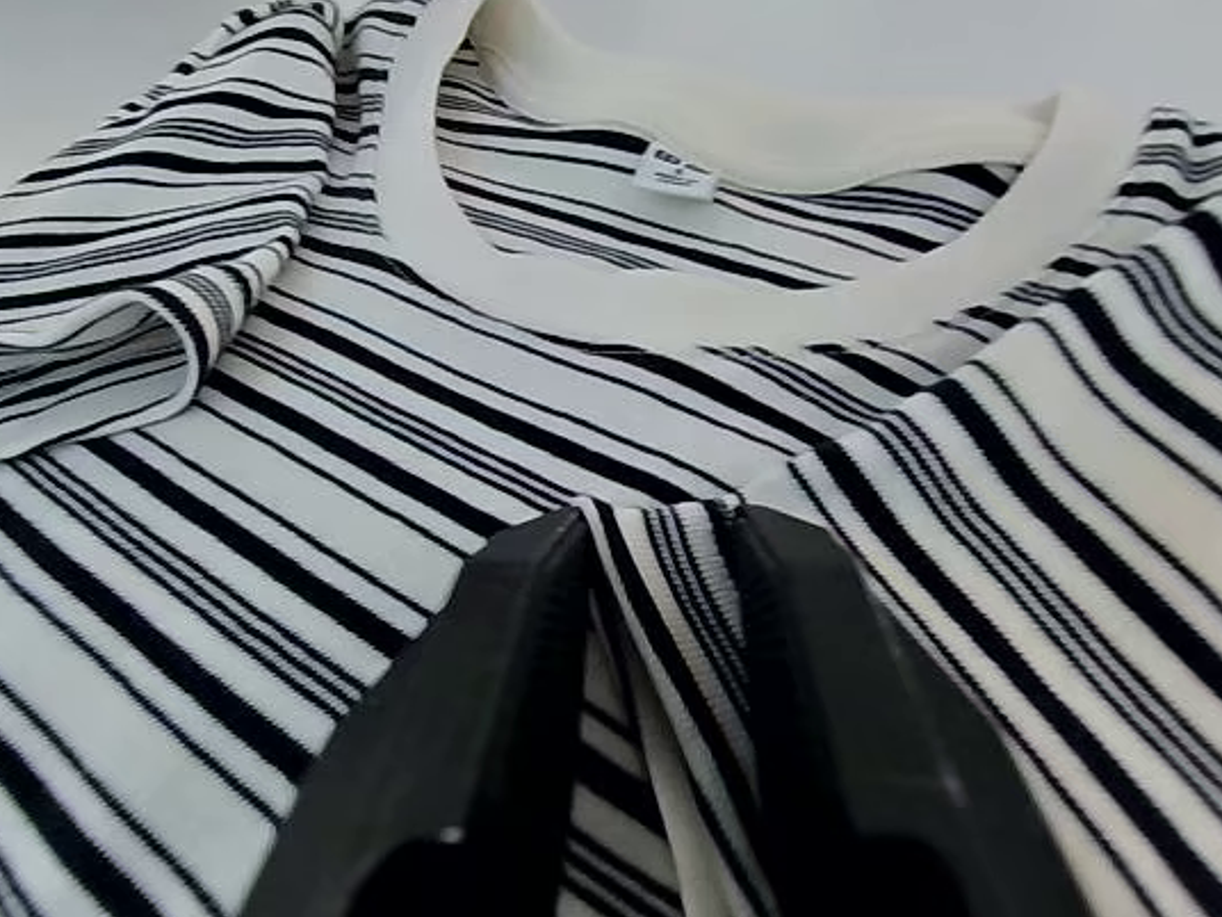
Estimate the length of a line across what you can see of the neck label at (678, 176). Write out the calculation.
Actual size: about 1.9 cm
Edges: (640, 163), (713, 188)
Size in pixels = sqrt((713 - 640)^2 + (188 - 163)^2) = 77 px
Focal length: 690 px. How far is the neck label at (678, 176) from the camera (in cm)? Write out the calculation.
Depth = focal length * actual size / size in pixels = 690 * 1.9 / 77 = 17.0 cm
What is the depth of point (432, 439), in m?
0.128
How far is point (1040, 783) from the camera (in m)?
0.080
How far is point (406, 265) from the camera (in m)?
0.154
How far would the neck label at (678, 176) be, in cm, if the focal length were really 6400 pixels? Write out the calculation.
Depth = focal length * actual size / size in pixels = 6400 * 1.9 / 77 = 157.9 cm
